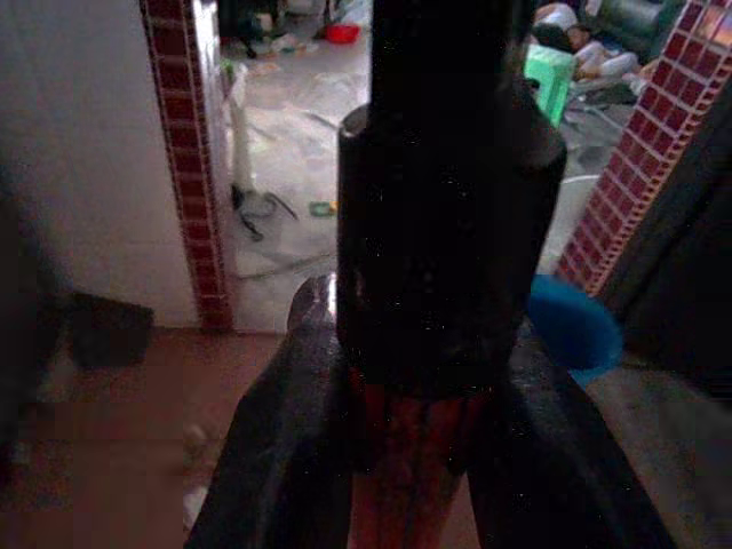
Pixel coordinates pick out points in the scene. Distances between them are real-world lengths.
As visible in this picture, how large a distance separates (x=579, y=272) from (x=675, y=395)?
1.160 feet

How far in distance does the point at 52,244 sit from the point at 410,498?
1.03 m

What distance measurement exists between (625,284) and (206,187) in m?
0.93

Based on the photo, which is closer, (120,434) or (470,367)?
(470,367)

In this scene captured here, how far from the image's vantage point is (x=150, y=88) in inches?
28.03

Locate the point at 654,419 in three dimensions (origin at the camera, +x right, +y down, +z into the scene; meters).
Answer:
(0.630, 0.324, 1.027)

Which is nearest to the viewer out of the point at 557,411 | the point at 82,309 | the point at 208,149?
the point at 557,411

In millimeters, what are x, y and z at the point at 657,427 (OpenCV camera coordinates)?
(625, 337, 1011)

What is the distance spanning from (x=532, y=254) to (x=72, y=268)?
1.08 metres

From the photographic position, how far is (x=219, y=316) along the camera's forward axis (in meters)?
1.02

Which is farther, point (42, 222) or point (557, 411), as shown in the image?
point (42, 222)

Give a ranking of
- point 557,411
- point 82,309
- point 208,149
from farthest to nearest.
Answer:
point 82,309 → point 208,149 → point 557,411

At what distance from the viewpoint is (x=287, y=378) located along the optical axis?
0.06 m

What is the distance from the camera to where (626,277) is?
105.7 centimetres

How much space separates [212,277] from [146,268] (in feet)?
0.43

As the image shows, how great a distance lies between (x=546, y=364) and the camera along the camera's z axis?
0.07 metres

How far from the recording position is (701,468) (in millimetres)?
948

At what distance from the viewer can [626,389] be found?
1084 mm

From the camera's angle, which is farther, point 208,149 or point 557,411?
point 208,149

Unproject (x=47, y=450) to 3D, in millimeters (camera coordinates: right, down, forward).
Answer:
(-575, 318, 836)

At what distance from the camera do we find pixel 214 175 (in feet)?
2.73

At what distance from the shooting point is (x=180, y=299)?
3.278 ft

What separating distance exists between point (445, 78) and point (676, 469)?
115.2 cm
